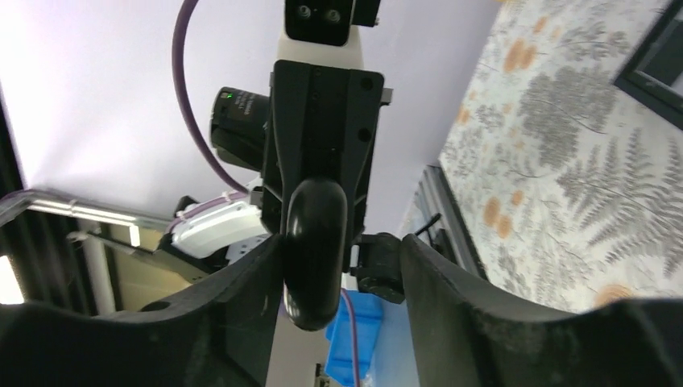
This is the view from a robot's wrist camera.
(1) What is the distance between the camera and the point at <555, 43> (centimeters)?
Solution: Maybe 39.1cm.
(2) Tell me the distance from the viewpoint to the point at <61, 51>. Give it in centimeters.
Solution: It's about 65.7cm away.
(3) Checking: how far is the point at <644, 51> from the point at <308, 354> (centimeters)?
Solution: I'd say 241.1cm.
